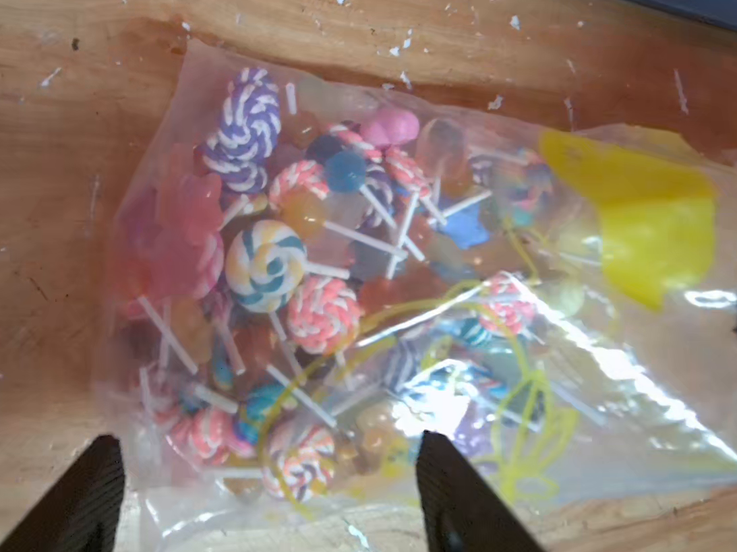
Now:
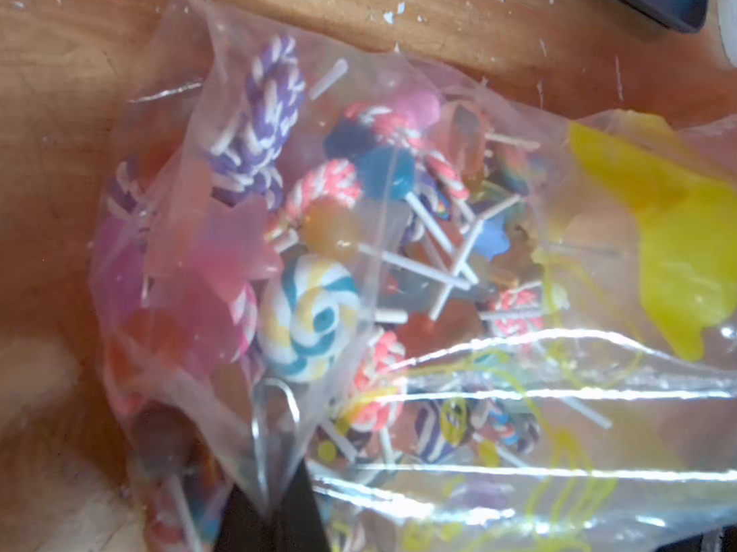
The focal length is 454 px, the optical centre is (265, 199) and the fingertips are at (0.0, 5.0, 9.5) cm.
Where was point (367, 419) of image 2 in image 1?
[318, 344]
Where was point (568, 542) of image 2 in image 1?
[532, 475]
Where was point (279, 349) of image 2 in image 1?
[241, 285]
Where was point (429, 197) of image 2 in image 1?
[381, 190]
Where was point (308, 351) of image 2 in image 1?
[263, 288]
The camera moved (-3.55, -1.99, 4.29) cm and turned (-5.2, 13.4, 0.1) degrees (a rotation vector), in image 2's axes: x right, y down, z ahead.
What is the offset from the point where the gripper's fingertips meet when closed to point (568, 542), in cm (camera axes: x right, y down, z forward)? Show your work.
Same point in image 1: (532, 475)
Lens distortion: small
Without the rotation = (532, 475) rotated by (5.2, -13.4, -0.1) degrees = (396, 398)
Shift in x = 396 − 568 = -172 px
Pixels from centre = 396 − 265 = 131 px
Depth = (focal length × move right − pixels from centre × move ahead) / shift = (454 × (-3.55) − 131 × 4.29) / (-172) = (-1611.7 − 561.99) / (-172) = -2173.69 / (-172) = 12.6 cm
Right of the camera ≈ 8.4 cm
Down from the camera ≈ 9.0 cm
Offset = (right, down, depth) − fingertips = (8.4, 9.0, 12.6) − (0.0, 5.0, 9.5) = (8.4, 4.0, 3.1) cm
Between the fingers? no
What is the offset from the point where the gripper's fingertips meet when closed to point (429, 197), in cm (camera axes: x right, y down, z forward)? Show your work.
Same point in image 1: (381, 190)
Lens distortion: small
Without the rotation = (381, 190) rotated by (5.2, -13.4, -0.1) degrees = (273, 149)
Shift in x = 273 − 429 = -156 px
Pixels from centre = 273 − 265 = 8 px
Depth = (focal length × move right − pixels from centre × move ahead) / shift = (454 × (-3.55) − 8 × 4.29) / (-156) = (-1611.7 − 34.32) / (-156) = -1646.02 / (-156) = 10.6 cm
Right of the camera = (x − centre x) × depth / focal length = (429 − 265) × 10.6 / 454 = 3.8 cm
Down from the camera = (y − centre y) × depth / focal length = (197 − 199) × 10.6 / 454 = 0.0 cm
Offset = (right, down, depth) − fingertips = (3.8, 0.0, 10.6) − (0.0, 5.0, 9.5) = (3.8, -5.0, 1.1) cm
Between the fingers? no
